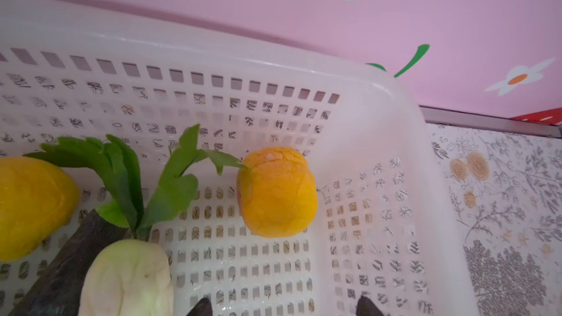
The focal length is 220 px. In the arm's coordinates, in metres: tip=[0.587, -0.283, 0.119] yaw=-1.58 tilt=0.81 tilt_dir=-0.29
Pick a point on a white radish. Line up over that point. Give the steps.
White radish: at (125, 301)
Going straight down, the gripper lands at: (252, 286)
Gap right in the image ≈ -0.078 m
Gap up in the image ≈ -0.001 m
Image right, in the arm's axes = (cos(yaw), sin(yaw)) = (cos(-1.58), sin(-1.58)) = (-0.009, -1.000)
Image up, in the arm's axes = (-sin(yaw), cos(yaw)) = (1.000, -0.009)
Move = gap right · image right + gap up · image up = -0.078 · (-0.009, -1.000) + (-0.001) · (1.000, -0.009) = (0.000, 0.078) m
New position = tip + move = (0.587, -0.283) + (0.000, 0.078) = (0.587, -0.205) m
Length of the move = √(0.000² + 0.078²) = 0.078 m
Already lined up (within 0.02 m)? 0.078 ≥ 0.02, so no
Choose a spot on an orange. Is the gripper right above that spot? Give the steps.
Orange: at (277, 191)
Going straight down, the gripper lands at: (252, 286)
Gap right in the image ≈ 0.003 m
Gap up in the image ≈ 0.059 m
Image right, in the arm's axes = (cos(yaw), sin(yaw)) = (cos(-1.58), sin(-1.58)) = (-0.009, -1.000)
Image up, in the arm's axes = (-sin(yaw), cos(yaw)) = (1.000, -0.009)
Move = gap right · image right + gap up · image up = 0.003 · (-0.009, -1.000) + 0.059 · (1.000, -0.009) = (0.059, -0.004) m
New position = tip + move = (0.587, -0.283) + (0.059, -0.004) = (0.646, -0.287) m
Length of the move = √(0.059² + (-0.004)²) = 0.059 m
Lined up (within 0.02 m)? 0.059 ≥ 0.02, so no
